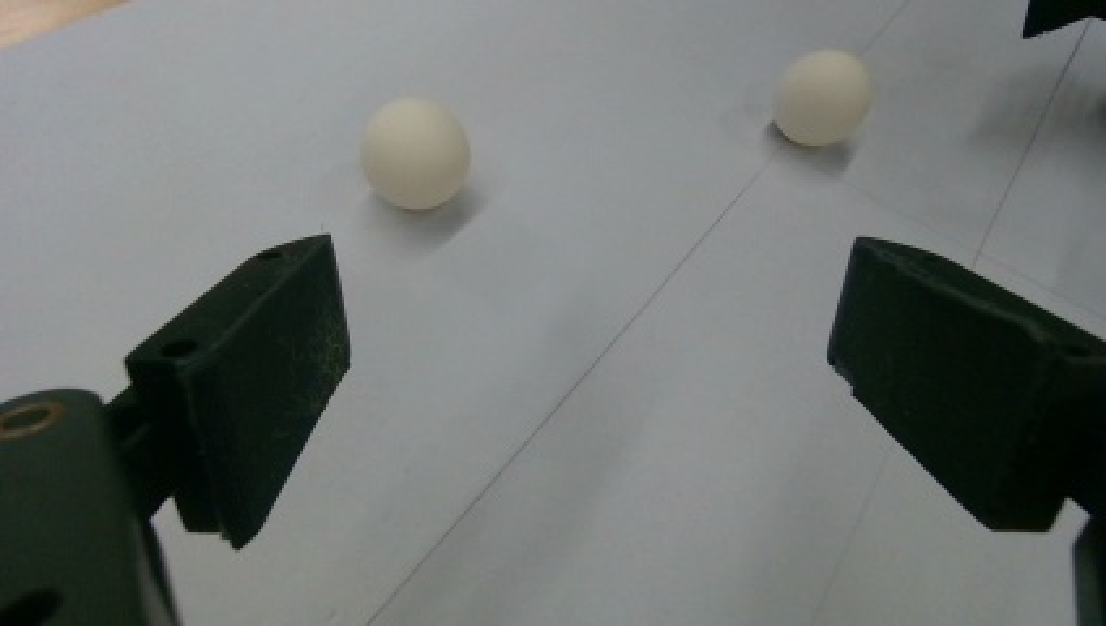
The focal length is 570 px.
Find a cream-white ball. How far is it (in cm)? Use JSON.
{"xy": [416, 157], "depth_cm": 19.5}
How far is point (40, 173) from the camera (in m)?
0.21
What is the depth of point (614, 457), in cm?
17.2
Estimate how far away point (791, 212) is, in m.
0.24
